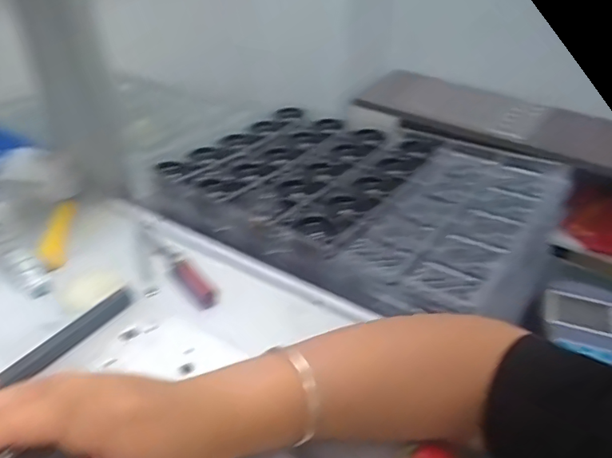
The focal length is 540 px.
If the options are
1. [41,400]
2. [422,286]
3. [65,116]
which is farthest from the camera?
[65,116]

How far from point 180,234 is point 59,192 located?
0.152 meters

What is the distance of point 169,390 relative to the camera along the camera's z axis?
0.301 meters

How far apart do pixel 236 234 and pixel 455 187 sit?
0.245m

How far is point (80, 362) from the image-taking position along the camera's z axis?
0.392 meters

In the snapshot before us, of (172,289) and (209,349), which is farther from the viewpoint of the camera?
(172,289)

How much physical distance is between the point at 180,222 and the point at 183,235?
2.2 cm

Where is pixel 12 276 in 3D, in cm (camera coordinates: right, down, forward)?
(-27.3, 4.4, 50.3)

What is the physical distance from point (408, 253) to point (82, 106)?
1.268 ft

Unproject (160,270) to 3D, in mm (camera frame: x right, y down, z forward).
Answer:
(-142, 40, 530)

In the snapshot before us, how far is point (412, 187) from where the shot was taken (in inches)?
23.66

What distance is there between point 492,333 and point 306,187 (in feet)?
0.959

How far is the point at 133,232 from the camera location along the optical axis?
1.891ft

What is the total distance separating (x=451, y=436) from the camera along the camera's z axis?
15.15 inches

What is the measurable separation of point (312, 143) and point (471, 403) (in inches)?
16.47

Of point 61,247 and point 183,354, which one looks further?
point 61,247

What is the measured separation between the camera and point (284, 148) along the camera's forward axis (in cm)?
71.1

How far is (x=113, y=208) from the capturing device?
61.7 cm

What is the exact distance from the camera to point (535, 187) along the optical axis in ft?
1.973

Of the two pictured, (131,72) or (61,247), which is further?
(131,72)

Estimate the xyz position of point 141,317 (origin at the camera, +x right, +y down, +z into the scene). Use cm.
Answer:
(-12.9, 7.0, 42.4)

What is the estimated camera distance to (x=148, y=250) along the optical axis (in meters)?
0.555

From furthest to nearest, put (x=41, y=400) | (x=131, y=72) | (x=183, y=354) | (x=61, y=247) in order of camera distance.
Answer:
(x=131, y=72)
(x=61, y=247)
(x=183, y=354)
(x=41, y=400)
